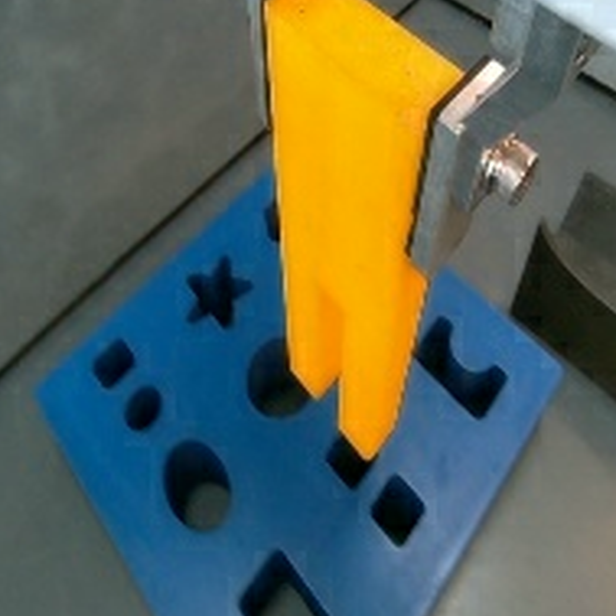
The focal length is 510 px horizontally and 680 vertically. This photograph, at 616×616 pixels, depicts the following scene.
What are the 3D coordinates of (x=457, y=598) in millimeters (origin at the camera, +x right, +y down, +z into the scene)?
(86, 124, 295)

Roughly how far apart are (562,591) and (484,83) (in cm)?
26.6

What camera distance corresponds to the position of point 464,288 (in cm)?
32.8

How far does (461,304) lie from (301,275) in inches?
6.59

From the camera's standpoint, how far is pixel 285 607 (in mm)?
299

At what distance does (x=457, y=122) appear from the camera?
104mm

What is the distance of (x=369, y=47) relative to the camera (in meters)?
0.122

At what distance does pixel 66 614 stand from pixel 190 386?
0.121 m

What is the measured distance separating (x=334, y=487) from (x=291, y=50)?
19.3cm

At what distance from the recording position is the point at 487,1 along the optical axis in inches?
20.71

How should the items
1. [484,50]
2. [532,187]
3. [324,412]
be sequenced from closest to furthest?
[324,412], [532,187], [484,50]

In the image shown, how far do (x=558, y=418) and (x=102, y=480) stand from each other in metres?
0.285

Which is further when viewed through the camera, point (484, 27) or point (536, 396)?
point (484, 27)

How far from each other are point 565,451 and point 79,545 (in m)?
0.309

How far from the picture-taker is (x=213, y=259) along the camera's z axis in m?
0.353

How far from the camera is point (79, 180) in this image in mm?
391

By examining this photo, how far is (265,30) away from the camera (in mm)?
137

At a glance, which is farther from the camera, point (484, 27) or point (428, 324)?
point (484, 27)

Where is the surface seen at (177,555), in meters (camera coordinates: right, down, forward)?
(-0.066, 0.095, 0.267)

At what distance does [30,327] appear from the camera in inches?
14.98

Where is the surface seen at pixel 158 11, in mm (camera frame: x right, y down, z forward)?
(-125, -185, 416)

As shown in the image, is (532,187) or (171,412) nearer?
(171,412)

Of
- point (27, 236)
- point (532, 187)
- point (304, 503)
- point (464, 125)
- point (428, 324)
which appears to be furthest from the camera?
point (532, 187)
